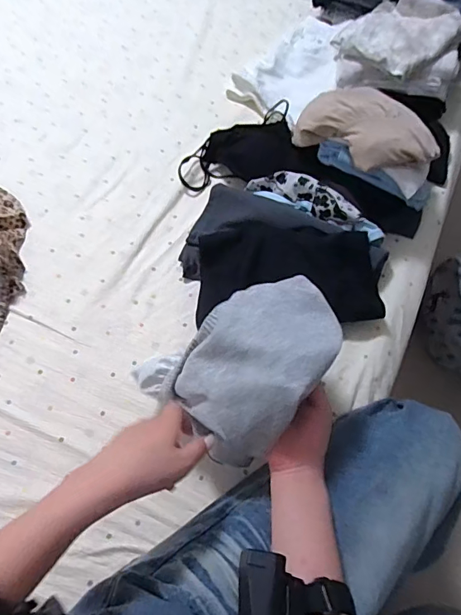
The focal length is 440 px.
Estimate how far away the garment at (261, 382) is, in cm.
47.1
